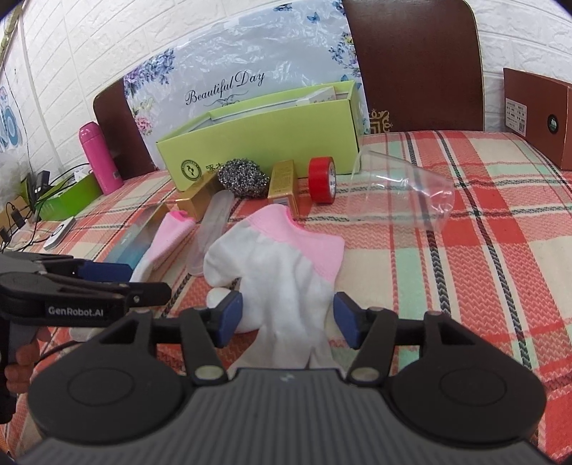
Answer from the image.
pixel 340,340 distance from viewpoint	13.3 cm
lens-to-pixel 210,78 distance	41.8 cm
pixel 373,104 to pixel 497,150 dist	21.2 cm
